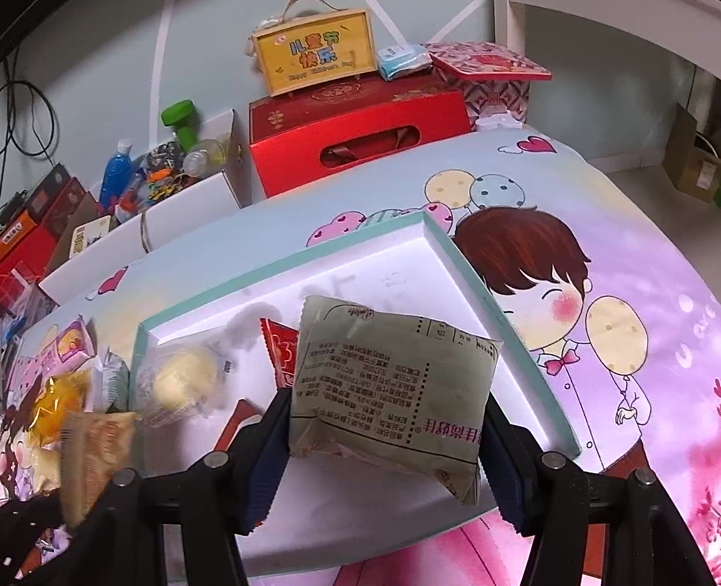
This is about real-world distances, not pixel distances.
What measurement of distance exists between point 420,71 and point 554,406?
596 millimetres

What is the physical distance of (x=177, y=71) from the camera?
0.490 m

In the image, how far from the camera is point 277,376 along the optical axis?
7.79 inches

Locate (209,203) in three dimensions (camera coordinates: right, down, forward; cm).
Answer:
(-20.9, -12.3, 41.7)

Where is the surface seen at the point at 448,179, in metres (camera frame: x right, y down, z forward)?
(0.094, -0.124, 0.343)

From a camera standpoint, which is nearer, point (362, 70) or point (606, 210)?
point (606, 210)

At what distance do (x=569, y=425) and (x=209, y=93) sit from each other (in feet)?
2.510

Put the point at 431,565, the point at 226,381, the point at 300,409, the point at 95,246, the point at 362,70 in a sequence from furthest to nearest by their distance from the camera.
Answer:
the point at 362,70 > the point at 95,246 > the point at 226,381 > the point at 431,565 > the point at 300,409

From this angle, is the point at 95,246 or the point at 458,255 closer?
the point at 458,255

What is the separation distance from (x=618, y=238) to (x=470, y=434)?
0.282 m

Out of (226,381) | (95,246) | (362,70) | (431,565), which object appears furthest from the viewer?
(362,70)

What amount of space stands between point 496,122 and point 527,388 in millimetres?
507

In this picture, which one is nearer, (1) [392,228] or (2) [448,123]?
(1) [392,228]

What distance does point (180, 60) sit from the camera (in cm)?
47.7

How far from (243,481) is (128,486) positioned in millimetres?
32

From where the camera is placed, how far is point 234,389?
9.61 inches

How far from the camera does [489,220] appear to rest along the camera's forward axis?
11.46 inches

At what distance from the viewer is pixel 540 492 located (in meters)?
0.061

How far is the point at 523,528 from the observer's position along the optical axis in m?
0.057

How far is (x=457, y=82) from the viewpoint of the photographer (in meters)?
0.476

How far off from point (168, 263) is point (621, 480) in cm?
44.7

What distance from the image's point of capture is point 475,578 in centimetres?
13.2

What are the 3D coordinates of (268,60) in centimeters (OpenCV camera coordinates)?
(-16.4, -40.4, 46.4)
